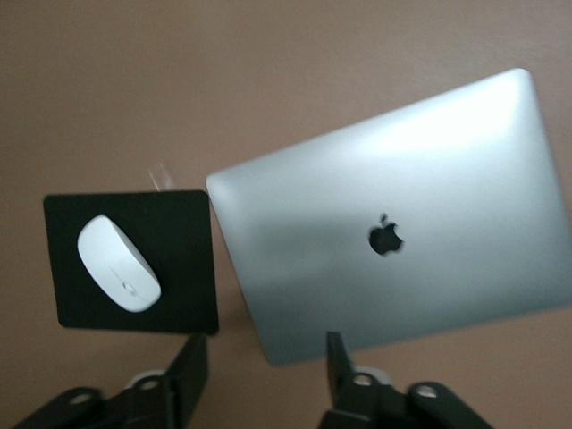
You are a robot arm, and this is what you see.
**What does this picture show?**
A closed silver laptop lies on a brown surface beside a white mouse on a black pad, with black gripper fingers at the bottom edge.

**Please report the distance between the lens and pixel (427, 260). Answer in cm. Return JSON.**
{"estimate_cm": 32.1}

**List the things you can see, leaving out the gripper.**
Laptop, mouse, black mouse pad, small clear piece of plastic

**Out of pixel (71, 77) and the laptop at (393, 223), which one is the farther away? Return JSON.**
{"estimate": "pixel (71, 77)"}

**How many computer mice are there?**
One

**Estimate the distance from the camera to pixel (130, 413). Answer in cm. Return JSON.**
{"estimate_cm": 9.6}

**Depth reading at pixel (309, 180)? Answer in cm. Return JSON.**
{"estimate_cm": 33.1}

